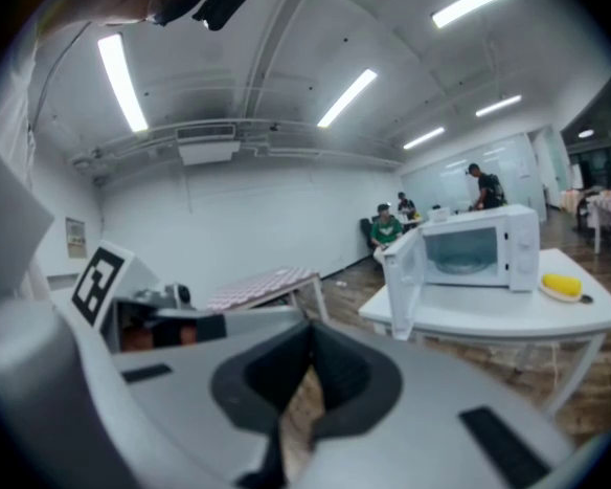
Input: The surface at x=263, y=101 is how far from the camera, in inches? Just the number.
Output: 88.4
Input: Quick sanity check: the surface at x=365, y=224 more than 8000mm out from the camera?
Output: No.
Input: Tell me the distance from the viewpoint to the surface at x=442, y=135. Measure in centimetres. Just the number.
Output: 334.8
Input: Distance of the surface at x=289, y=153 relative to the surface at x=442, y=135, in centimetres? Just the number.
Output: 488.2
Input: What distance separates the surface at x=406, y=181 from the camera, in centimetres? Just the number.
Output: 492.2
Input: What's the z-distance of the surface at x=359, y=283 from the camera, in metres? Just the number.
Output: 2.682
